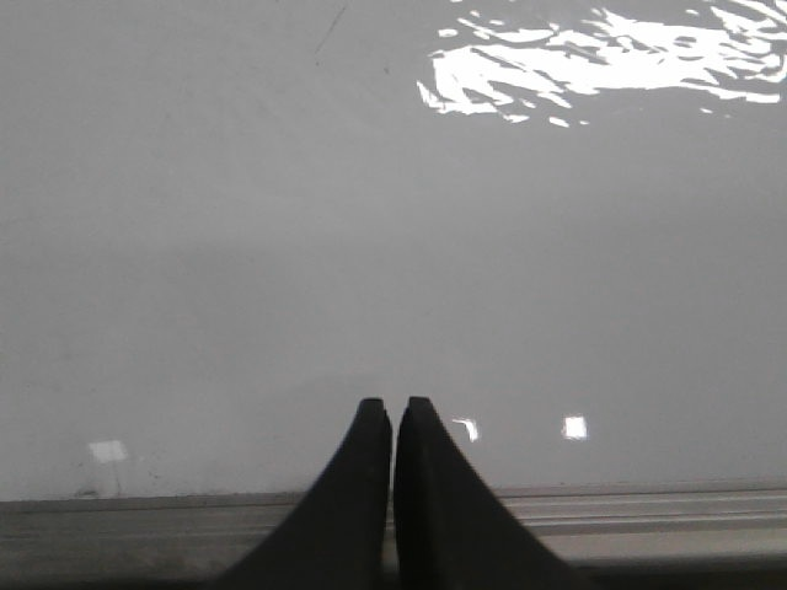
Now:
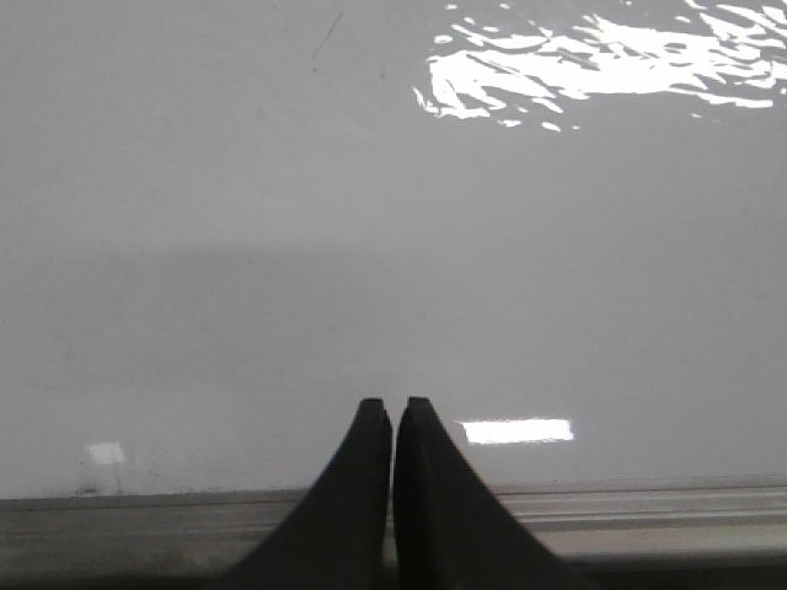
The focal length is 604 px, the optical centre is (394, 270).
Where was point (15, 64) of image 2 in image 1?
[13, 58]
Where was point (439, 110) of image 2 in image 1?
[444, 105]
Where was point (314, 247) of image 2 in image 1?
[316, 245]
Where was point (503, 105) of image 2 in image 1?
[509, 100]
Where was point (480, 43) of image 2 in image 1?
[486, 37]
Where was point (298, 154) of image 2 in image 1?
[300, 150]
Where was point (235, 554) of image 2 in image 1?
[236, 558]
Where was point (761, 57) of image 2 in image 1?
[772, 50]
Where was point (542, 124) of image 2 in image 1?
[549, 119]
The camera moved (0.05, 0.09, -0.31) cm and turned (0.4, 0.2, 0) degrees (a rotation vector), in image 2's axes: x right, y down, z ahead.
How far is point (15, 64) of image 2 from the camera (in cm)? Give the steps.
Same point in image 1: (13, 58)
Lens distortion: small
Without the rotation = (13, 58) rotated by (-0.4, -0.2, 0) degrees = (11, 62)
Parallax in x = 11 - 15 = -4 px, too small to triangulate
Depth by eye ≈ 20.1 cm
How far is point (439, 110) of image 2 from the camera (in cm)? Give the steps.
Same point in image 1: (444, 105)
Lens distortion: small
Without the rotation = (444, 105) rotated by (-0.4, -0.2, 0) degrees = (442, 110)
Parallax in x = 442 - 439 = 3 px, too small to triangulate
Depth by eye ≈ 19.8 cm
